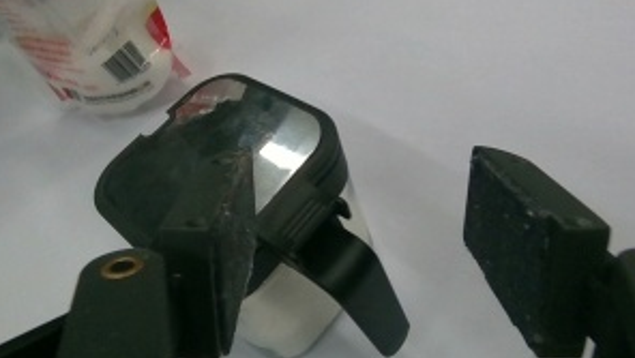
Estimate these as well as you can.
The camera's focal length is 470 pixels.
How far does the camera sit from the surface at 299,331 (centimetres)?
18.6
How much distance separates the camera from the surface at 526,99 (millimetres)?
247
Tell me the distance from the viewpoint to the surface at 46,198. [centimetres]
30.7
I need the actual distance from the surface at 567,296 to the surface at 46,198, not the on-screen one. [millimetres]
318
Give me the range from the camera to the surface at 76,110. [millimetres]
357
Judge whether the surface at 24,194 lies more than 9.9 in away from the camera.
yes
